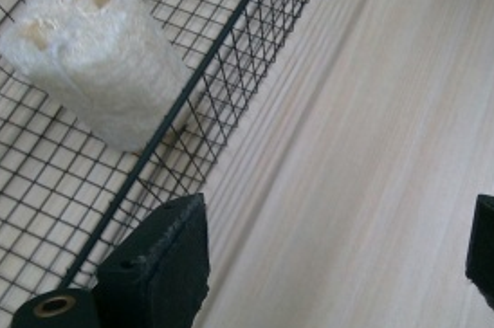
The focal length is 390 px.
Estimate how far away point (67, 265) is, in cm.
21.0
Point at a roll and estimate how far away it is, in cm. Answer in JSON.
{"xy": [89, 63], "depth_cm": 15.5}
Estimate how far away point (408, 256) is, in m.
0.217
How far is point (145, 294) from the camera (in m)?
0.066
